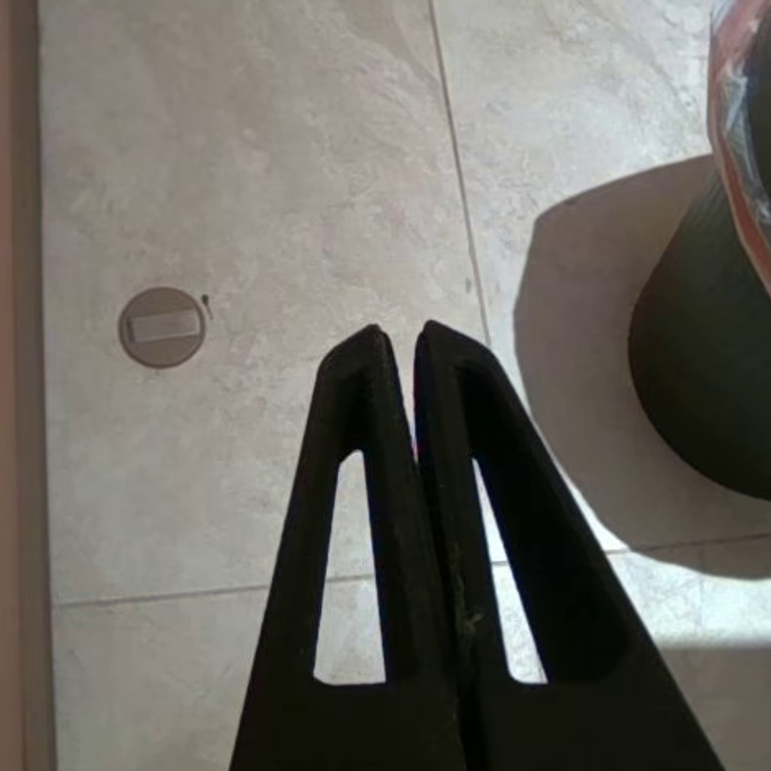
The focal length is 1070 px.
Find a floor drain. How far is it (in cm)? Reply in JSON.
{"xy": [166, 319], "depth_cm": 73.1}
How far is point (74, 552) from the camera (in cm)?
66.6
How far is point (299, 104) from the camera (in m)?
0.806
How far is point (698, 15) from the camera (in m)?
0.856
